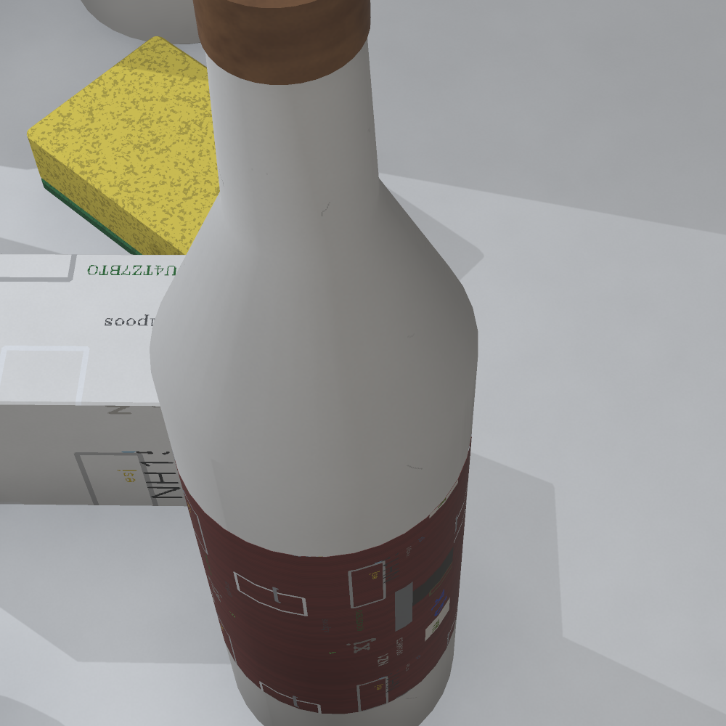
Depth check: which is nearer the camera, the surface at (250, 673) or the bottle near (317, 384)?
1. the bottle near (317, 384)
2. the surface at (250, 673)
1
Depth check: which is nearer the camera, the surface at (494, 210) or the surface at (372, 441)?
1. the surface at (494, 210)
2. the surface at (372, 441)
2
Depth check: which is nearer the camera, the surface at (283, 158) or the surface at (467, 523)?
1. the surface at (283, 158)
2. the surface at (467, 523)
1
Depth check: which is nearer the camera, the surface at (260, 583) or the surface at (529, 425)?
1. the surface at (260, 583)
2. the surface at (529, 425)
1
how far is it the surface at (467, 523) to the bottle near (317, 384)
1. 13.6 cm
2. 22.6 cm
2
Taking depth into account, what's the distance between the surface at (250, 673) and the surface at (283, 158)?
1. 21.9 cm
2. 46.4 cm
3. 206.9 cm
4. 97.9 cm
1
Please determine how far apart the surface at (372, 441) and the surface at (529, 425) are.
1. 23.4 cm
2. 56.5 cm
3. 36.3 cm
1
